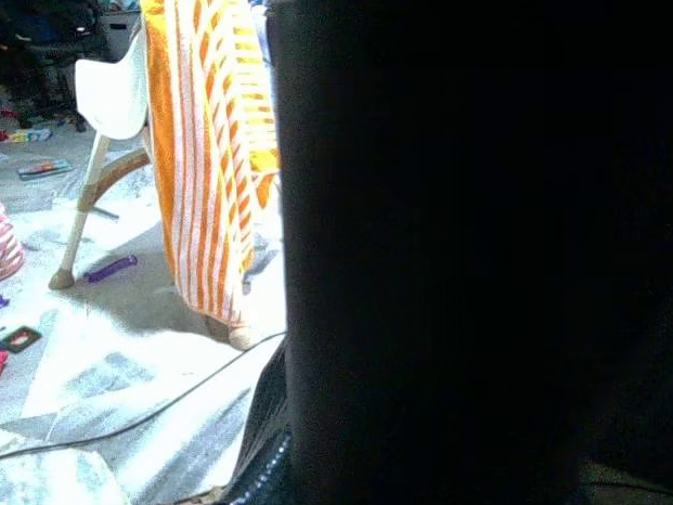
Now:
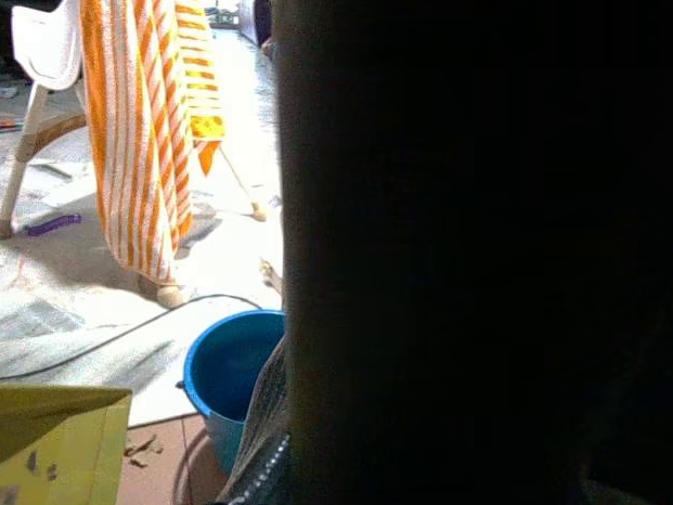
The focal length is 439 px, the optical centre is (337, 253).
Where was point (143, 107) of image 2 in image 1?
[211, 150]
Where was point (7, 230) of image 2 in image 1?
[69, 279]
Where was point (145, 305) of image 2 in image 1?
[218, 348]
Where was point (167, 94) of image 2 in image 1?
[230, 134]
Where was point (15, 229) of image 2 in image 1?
[75, 277]
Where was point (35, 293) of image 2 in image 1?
[107, 343]
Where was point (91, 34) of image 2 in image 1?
[159, 82]
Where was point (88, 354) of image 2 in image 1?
[172, 407]
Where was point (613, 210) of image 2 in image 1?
out of view
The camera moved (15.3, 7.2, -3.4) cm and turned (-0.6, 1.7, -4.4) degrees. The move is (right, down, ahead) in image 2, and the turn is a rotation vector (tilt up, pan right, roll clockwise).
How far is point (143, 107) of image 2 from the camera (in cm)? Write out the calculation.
Match in image 1: (211, 150)
Lens distortion: small
Corrected for the turn = (211, 150) rotated by (0.6, -1.7, 4.4) degrees = (205, 134)
Disparity in x = 205 - 143 = 62 px
Pixels from centre = 205 - 337 = -132 px
Depth = (focal length · move right - pixels from centre · move ahead) / disparity = (439 · 15.3 - (-132) · (-3.4)) / 62 = (6716.7 - 448.8) / 62 = 6267.9 / 62 = 101.1 cm
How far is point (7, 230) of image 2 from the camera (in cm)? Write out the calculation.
Match in image 1: (69, 279)
Lens distortion: small
Corrected for the turn = (69, 279) rotated by (0.6, -1.7, 4.4) degrees = (50, 253)
Disparity in x = 50 - 7 = 43 px
Pixels from centre = 50 - 337 = -287 px
Depth = (focal length · move right - pixels from centre · move ahead) / disparity = (439 · 15.3 - (-287) · (-3.4)) / 43 = (6716.7 - 975.8) / 43 = 5740.9 / 43 = 133.5 cm
